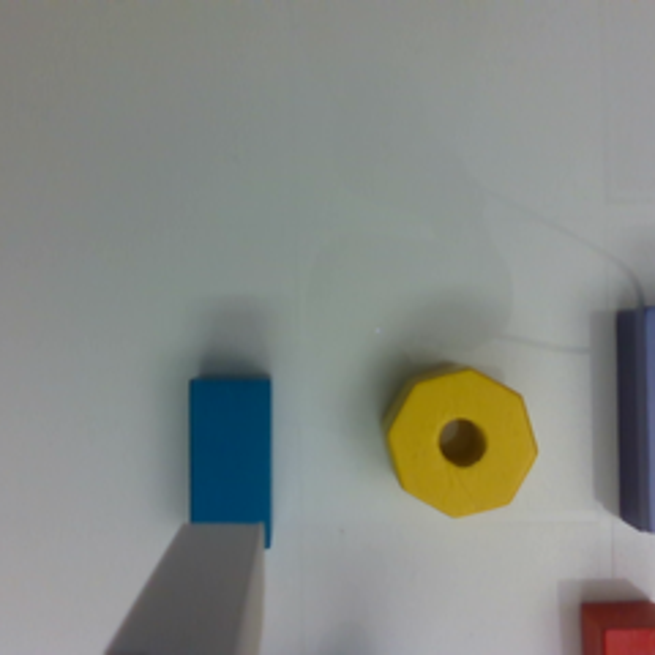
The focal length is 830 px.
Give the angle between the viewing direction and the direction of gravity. 1°
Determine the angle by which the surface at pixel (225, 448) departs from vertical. 89°
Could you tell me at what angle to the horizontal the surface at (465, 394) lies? 2°
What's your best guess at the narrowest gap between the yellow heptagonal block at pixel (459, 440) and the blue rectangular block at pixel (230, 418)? 1.6 inches
